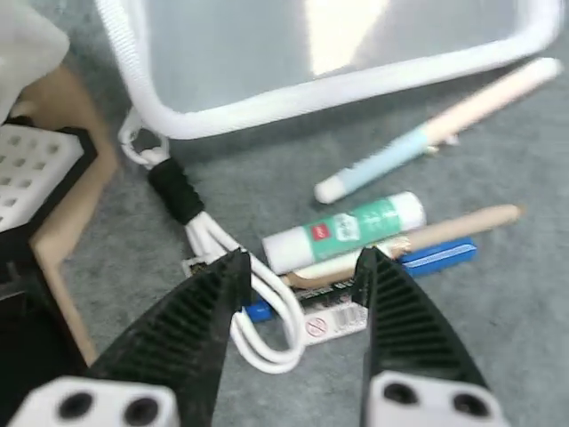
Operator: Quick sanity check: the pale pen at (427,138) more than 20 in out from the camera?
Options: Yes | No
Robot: No
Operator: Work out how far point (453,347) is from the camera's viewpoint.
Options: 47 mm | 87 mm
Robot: 87 mm
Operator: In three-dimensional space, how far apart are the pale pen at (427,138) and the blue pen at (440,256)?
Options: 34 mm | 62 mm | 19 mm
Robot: 62 mm
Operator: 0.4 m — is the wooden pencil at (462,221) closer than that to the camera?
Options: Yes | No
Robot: Yes
